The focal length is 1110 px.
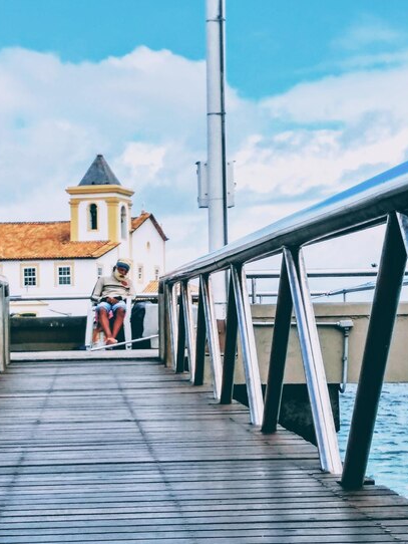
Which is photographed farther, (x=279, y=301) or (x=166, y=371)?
(x=166, y=371)

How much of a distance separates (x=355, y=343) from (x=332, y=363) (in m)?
0.35

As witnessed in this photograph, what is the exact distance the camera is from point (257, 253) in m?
4.91

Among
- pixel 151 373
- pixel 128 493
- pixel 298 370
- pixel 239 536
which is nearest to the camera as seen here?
pixel 239 536

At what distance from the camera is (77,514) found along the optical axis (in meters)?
3.21

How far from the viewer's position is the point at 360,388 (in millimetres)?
3204

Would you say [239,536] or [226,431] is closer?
[239,536]

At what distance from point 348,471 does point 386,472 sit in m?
5.97

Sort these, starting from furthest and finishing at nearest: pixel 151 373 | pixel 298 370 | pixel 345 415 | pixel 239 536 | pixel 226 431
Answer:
1. pixel 345 415
2. pixel 298 370
3. pixel 151 373
4. pixel 226 431
5. pixel 239 536

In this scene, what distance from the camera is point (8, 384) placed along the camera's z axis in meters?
8.26

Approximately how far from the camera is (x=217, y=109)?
42.2 ft

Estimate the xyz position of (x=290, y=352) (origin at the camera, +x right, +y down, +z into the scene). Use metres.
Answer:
(0.89, 0.84, 11.53)

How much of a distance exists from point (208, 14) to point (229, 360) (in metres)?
7.61

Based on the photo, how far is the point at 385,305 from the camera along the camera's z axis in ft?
9.94

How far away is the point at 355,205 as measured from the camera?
3.14 m

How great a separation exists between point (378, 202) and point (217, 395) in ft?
13.2

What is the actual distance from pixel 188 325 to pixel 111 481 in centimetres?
447

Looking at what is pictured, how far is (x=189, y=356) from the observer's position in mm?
8323

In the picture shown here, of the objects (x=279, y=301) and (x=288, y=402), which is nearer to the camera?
(x=279, y=301)

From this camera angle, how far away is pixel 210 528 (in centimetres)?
298

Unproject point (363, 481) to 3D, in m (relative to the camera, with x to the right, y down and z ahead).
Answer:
(0.50, 0.65, 3.45)

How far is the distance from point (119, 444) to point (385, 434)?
6859mm

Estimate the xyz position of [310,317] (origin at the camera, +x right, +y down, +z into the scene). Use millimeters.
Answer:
(380, 163, 3978)
